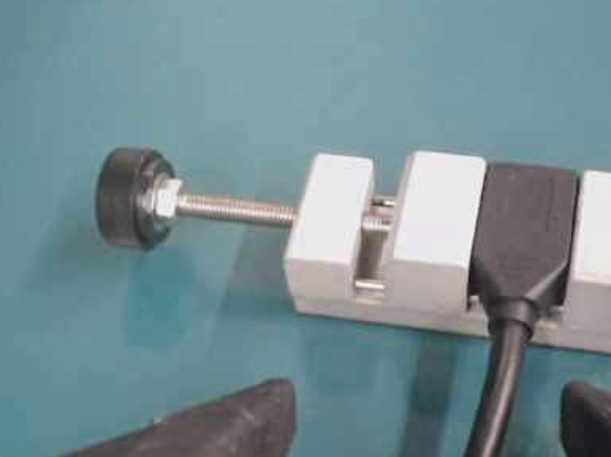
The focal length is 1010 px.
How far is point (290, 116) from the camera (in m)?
0.22
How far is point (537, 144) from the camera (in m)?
0.22
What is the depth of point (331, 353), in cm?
19.1
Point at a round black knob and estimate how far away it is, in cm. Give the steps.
Pixel: (130, 173)
Endpoints: (128, 246), (139, 148)
Apparent span = √((139 − 128)² + (246 − 148)²) = 99 px
Actual span ≈ 1.8 cm
Depth = focal length × actual span ÷ apparent span = 1010 × 1.8 ÷ 99 = 18.4 cm
